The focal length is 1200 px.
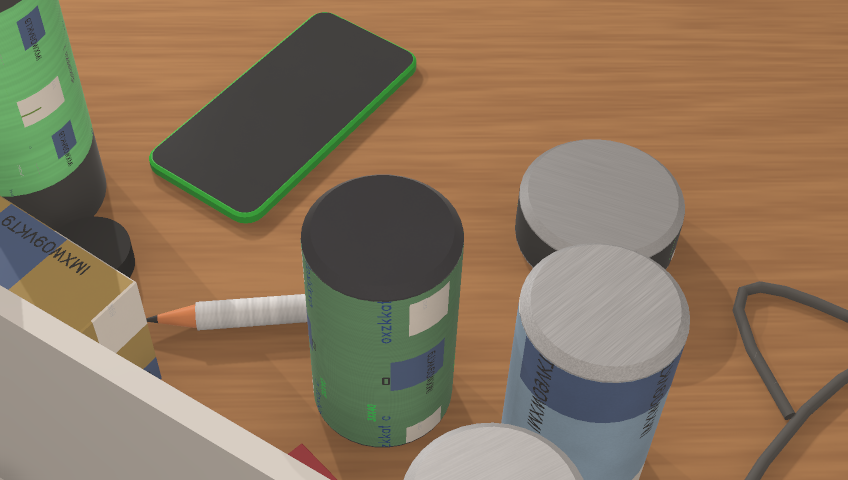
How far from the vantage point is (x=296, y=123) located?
678mm

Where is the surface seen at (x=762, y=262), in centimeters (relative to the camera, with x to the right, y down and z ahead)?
(17.8, 1.2, 63.3)

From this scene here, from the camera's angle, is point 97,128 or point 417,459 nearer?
point 417,459

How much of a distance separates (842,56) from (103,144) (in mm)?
445

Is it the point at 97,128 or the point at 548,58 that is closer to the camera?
the point at 97,128

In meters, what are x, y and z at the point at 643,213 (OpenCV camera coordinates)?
(0.111, -0.013, 0.606)

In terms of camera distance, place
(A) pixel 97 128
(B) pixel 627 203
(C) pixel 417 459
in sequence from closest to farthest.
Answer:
1. (C) pixel 417 459
2. (B) pixel 627 203
3. (A) pixel 97 128

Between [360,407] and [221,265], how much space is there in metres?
0.14

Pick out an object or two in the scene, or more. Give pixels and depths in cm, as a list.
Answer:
- can [598,201]: 61.0 cm

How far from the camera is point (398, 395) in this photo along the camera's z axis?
0.52 m

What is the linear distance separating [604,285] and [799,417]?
16.0cm

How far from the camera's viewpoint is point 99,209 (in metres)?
0.65

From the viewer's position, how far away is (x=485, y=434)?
424mm

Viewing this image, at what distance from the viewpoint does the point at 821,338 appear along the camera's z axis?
603mm

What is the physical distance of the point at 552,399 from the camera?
1.526 feet

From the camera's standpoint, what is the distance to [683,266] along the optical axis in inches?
24.80

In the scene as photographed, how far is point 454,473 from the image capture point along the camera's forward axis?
16.28 inches

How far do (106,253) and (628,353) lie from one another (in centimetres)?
28.7
